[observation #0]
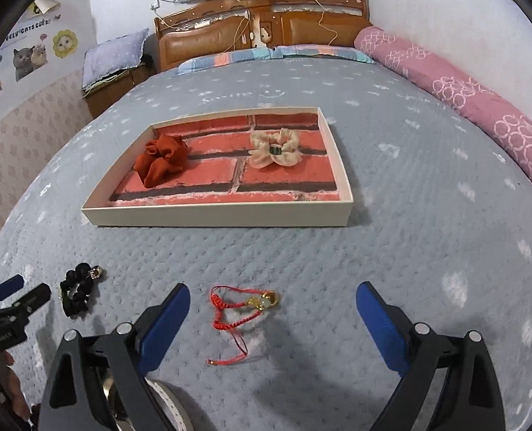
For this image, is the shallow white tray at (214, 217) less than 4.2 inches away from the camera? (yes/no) no
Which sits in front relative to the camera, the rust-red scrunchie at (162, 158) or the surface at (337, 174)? the surface at (337, 174)
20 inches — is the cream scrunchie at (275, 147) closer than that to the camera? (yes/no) yes
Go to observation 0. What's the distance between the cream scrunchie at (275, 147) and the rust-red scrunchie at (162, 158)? roughly 6.2 inches
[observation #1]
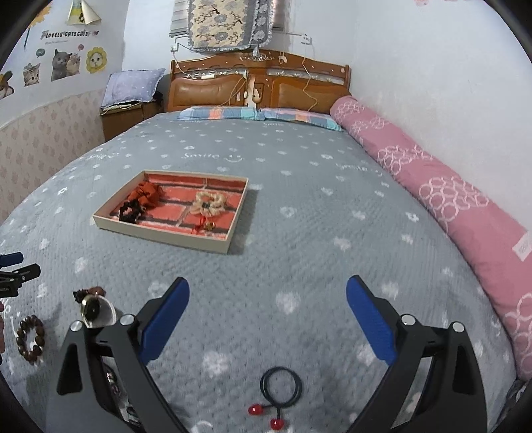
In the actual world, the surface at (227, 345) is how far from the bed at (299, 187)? roughly 17.8 inches
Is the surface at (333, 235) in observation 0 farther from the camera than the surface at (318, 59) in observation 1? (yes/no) no
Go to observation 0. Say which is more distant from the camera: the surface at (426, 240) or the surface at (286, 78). the surface at (286, 78)
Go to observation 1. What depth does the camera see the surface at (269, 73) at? roughly 63.2 inches
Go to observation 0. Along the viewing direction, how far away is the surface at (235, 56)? roughly 42.7 inches
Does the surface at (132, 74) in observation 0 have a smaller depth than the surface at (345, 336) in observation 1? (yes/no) no
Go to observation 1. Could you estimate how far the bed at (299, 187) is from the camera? roughly 22.5 inches
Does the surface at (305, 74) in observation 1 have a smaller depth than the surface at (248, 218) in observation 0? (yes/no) no
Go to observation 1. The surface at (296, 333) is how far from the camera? roughly 9.5 inches
